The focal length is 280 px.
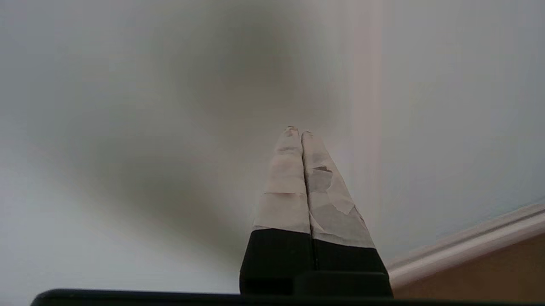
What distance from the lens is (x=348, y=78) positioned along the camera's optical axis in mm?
241

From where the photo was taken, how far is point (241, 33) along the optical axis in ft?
0.69

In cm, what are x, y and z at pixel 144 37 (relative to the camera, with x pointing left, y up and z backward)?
(9.7, 8.8, -20.1)

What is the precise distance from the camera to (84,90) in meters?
0.21

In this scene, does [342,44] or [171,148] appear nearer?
[342,44]

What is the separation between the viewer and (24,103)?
8.04 inches

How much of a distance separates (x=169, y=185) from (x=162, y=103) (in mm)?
106

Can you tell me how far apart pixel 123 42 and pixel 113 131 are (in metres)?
0.09

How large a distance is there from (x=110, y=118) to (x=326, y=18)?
204 millimetres

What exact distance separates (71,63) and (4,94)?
0.180 feet

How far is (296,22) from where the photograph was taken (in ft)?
0.70

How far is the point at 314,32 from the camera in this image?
221 millimetres

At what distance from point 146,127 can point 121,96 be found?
3.6 cm

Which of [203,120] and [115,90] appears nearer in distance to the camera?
[115,90]

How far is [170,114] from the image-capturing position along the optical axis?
0.25 m

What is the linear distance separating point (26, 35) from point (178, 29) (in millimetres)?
101

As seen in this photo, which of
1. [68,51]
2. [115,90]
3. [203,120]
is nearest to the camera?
[68,51]

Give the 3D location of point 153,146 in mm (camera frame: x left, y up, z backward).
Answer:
(121, 8, -272)

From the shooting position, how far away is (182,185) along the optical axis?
1.017 feet

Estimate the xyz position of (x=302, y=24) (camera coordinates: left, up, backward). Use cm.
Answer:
(-2.2, 10.4, -21.6)

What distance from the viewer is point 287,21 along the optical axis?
0.21 meters

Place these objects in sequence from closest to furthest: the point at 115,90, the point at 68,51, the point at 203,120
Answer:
the point at 68,51 < the point at 115,90 < the point at 203,120
